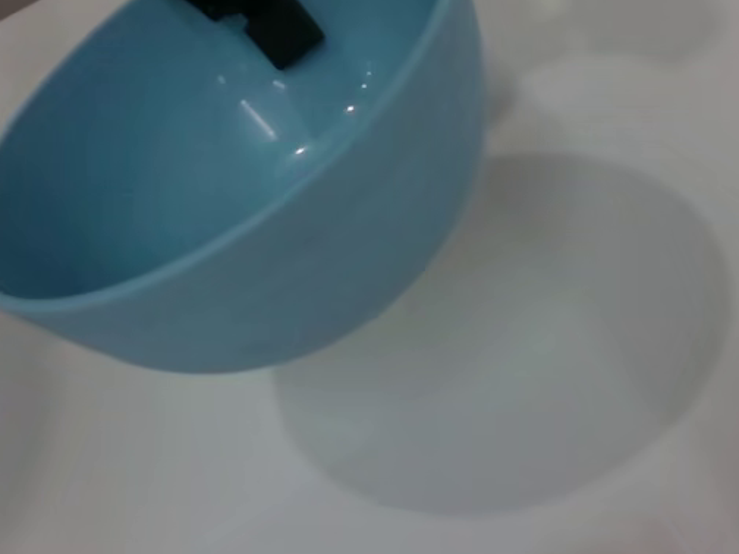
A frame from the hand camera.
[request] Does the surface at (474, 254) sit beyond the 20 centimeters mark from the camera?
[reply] Yes.
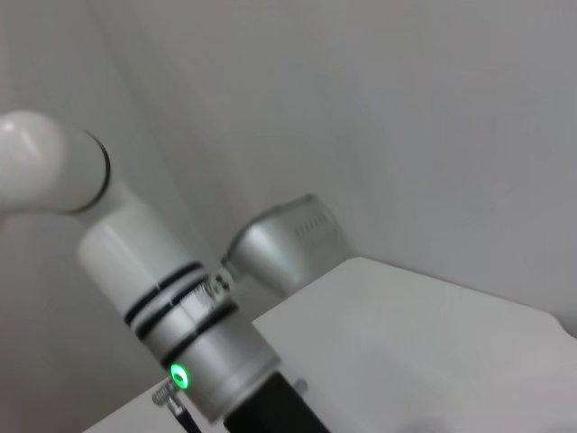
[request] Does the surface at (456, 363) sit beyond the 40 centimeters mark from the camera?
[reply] Yes.
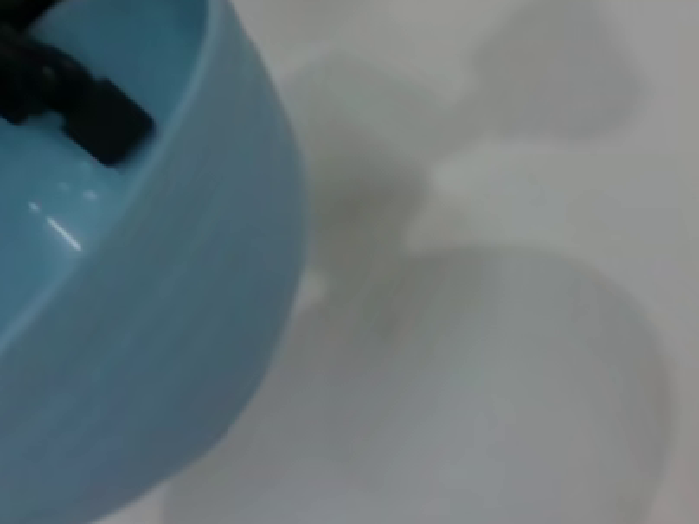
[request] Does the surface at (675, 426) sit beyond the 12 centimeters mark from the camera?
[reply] Yes.
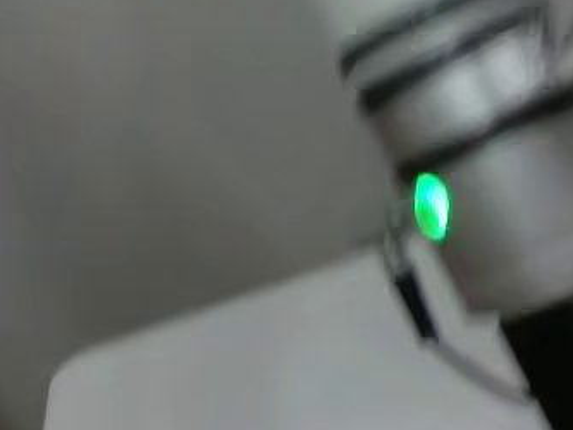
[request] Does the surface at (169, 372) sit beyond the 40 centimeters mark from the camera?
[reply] Yes.
